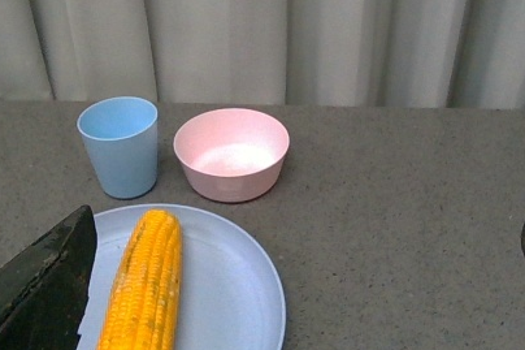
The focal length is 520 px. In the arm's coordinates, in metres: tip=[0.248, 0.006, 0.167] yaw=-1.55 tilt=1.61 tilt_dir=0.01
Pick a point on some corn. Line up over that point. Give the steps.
Corn: at (143, 305)
Where the gripper would land: below the image
Offset right in the image ≈ -0.091 m
Offset up in the image ≈ 0.171 m
Image right, in the arm's axes = (cos(yaw), sin(yaw)) = (cos(-1.55), sin(-1.55)) = (0.021, -1.000)
Image up, in the arm's axes = (-sin(yaw), cos(yaw)) = (1.000, 0.021)
Move = offset right × image right + offset up × image up = -0.091 × (0.021, -1.000) + 0.171 × (1.000, 0.021) = (0.169, 0.095) m
Target = tip + move = (0.248, 0.006) + (0.169, 0.095) = (0.417, 0.101) m
Length of the move = √(0.169² + 0.095²) = 0.194 m
Lined up to begin with (within 0.02 m)? 0.194 ≥ 0.02, so no
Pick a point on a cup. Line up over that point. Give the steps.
Cup: at (120, 146)
Where the gripper would land: below the image
Offset right in the image ≈ -0.140 m
Offset up in the image ≈ 0.330 m
Image right, in the arm's axes = (cos(yaw), sin(yaw)) = (cos(-1.55), sin(-1.55)) = (0.021, -1.000)
Image up, in the arm's axes = (-sin(yaw), cos(yaw)) = (1.000, 0.021)
Move = offset right × image right + offset up × image up = -0.140 × (0.021, -1.000) + 0.330 × (1.000, 0.021) = (0.327, 0.147) m
Target = tip + move = (0.248, 0.006) + (0.327, 0.147) = (0.575, 0.153) m
Length of the move = √(0.327² + 0.147²) = 0.359 m
Lined up to begin with (within 0.02 m)? 0.359 ≥ 0.02, so no
